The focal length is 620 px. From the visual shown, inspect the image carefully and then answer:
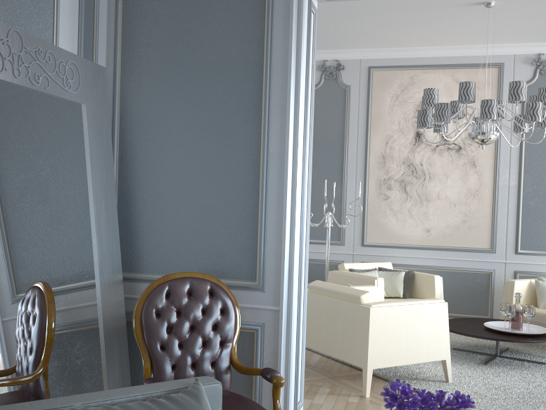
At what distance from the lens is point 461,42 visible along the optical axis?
19.9 feet

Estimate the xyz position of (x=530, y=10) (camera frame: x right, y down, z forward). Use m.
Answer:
(2.04, -1.53, 5.05)

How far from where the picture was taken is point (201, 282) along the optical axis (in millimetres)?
2819

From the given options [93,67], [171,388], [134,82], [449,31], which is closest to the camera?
[171,388]

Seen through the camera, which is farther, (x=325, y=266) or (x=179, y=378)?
(x=325, y=266)

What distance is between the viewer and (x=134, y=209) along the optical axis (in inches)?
122

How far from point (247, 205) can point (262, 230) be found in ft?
0.46

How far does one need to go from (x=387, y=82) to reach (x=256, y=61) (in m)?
3.71

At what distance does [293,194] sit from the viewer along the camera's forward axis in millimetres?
2926

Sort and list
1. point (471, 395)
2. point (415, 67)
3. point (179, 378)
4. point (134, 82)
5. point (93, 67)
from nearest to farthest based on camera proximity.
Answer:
point (179, 378) < point (93, 67) < point (134, 82) < point (471, 395) < point (415, 67)

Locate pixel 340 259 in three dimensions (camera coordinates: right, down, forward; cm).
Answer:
(71, 57, 651)

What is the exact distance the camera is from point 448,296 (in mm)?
6252

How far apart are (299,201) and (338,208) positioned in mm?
3620

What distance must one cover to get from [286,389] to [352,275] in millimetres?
2735

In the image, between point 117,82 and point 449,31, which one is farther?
point 449,31

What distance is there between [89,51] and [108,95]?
0.25m

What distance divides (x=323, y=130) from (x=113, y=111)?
3.70 m

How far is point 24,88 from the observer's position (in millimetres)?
2414

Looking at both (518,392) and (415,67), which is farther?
(415,67)

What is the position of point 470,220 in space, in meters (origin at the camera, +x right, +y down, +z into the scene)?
(1.94, 0.16, 6.21)

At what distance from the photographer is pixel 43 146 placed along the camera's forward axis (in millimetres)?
2498

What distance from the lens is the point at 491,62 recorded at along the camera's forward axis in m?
6.17

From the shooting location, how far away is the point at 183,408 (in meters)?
1.49
